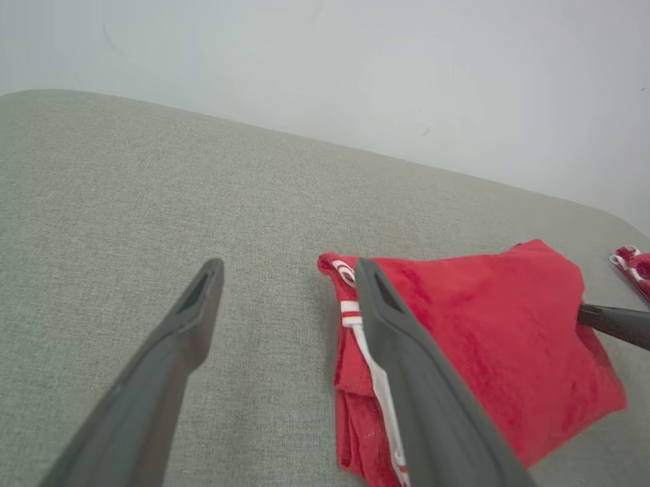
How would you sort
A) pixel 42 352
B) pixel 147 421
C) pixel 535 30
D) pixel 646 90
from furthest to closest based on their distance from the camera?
pixel 646 90 > pixel 535 30 > pixel 42 352 > pixel 147 421

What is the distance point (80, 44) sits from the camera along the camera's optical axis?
1.507ft

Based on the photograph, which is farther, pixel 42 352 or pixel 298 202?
pixel 298 202

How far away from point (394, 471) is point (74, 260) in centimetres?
22.7

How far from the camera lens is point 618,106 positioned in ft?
2.21

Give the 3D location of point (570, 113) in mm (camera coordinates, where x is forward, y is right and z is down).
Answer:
(668, 471, -251)

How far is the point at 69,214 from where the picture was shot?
0.22m

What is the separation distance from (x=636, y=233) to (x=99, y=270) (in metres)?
0.81

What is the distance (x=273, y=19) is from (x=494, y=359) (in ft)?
1.73

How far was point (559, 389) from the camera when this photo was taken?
206 mm

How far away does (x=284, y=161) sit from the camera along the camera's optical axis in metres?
0.36

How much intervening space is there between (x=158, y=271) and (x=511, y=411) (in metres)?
0.23

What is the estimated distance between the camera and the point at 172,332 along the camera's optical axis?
76 millimetres

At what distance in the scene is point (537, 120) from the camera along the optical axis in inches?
26.31

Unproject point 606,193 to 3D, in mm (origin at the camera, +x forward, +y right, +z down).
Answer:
(827, 658, -119)

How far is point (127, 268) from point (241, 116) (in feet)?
1.47

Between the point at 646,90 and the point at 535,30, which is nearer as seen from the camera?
the point at 535,30

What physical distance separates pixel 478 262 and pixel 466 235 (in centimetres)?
11.4

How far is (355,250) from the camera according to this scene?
28.7cm

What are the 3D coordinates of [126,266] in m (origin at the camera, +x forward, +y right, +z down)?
(0.208, -0.134, 0.016)

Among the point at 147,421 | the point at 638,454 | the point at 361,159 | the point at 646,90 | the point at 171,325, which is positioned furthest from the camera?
the point at 646,90

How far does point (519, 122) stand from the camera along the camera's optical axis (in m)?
0.67

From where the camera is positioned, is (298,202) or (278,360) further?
(298,202)
